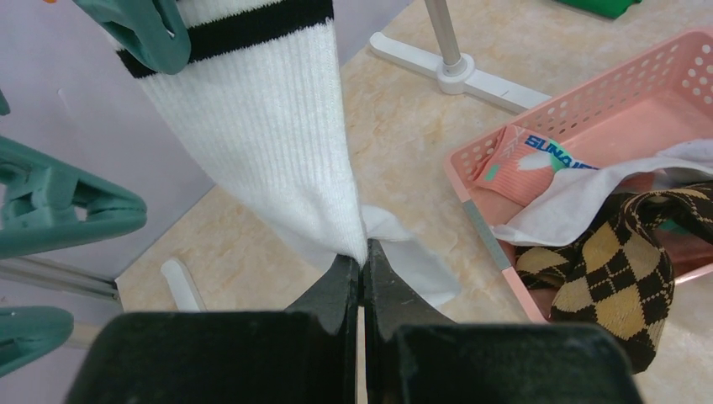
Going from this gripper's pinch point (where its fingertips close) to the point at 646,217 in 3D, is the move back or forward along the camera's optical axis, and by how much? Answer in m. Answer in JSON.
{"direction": "forward", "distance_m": 0.147}

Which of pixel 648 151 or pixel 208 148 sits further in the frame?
pixel 648 151

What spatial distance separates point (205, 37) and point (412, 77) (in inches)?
20.54

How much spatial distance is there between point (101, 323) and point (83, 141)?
0.31 m

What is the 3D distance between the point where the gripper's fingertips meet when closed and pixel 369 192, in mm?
377

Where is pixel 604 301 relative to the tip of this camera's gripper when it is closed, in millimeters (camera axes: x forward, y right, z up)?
(136, 193, -60)

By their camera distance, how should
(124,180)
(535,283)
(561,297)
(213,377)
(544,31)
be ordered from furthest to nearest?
(124,180), (544,31), (535,283), (561,297), (213,377)

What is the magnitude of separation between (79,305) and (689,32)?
2.973ft

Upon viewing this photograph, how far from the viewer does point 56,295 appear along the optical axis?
58.6 cm

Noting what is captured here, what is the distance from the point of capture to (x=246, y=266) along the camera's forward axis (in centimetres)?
54.9

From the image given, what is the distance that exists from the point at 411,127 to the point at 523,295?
312 mm

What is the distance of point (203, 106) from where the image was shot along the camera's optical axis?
0.12 meters

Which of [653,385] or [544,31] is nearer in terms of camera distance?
[653,385]

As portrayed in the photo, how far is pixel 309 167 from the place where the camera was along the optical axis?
0.426ft

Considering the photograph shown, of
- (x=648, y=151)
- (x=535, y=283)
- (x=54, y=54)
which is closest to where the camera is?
(x=535, y=283)

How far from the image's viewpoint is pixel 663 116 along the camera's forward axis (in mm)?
413

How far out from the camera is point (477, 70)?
0.53m

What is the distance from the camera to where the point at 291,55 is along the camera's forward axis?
116 mm

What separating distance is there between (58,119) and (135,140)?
95mm

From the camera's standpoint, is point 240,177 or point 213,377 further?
point 240,177

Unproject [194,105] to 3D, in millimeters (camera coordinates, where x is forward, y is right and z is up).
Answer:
(123, -57, 33)

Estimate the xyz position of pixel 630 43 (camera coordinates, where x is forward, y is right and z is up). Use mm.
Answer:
(473, 353, 209)

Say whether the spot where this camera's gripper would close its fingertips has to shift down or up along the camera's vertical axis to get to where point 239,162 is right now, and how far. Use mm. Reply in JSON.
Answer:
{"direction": "up", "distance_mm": 34}

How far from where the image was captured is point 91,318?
60.0 centimetres

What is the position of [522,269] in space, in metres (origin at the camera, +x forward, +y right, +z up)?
(0.361, 0.160, -0.067)

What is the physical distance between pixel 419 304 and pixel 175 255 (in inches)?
25.06

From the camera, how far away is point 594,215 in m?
0.34
